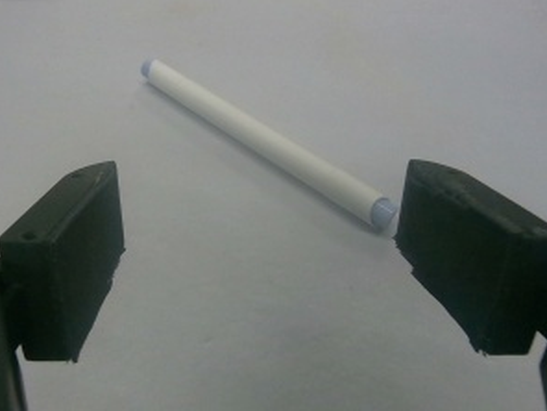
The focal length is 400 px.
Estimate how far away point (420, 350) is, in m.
0.13
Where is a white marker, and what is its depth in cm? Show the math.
Position in the image: (261, 139)
Opposite edges: (258, 156), (274, 131)
Size in the image = √((274 − 258)² + (156 − 131)²) = 30 px
True size ≈ 1.3 cm
Depth = focal length × true size ÷ size in the image = 400 × 1.3 ÷ 30 = 17.3 cm
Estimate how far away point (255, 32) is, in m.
0.24
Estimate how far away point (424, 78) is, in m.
0.21
